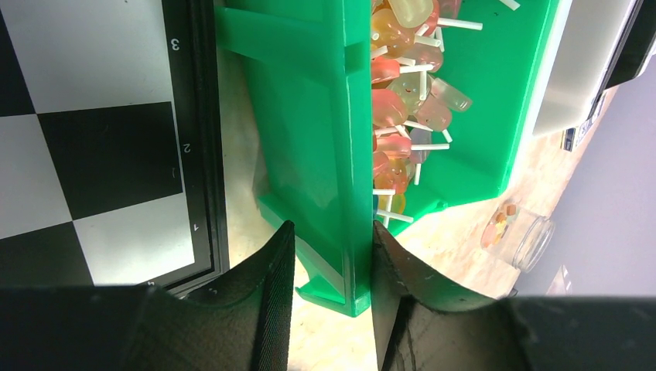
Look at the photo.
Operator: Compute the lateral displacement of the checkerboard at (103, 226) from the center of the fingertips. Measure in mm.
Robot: About 78 mm left, I think.
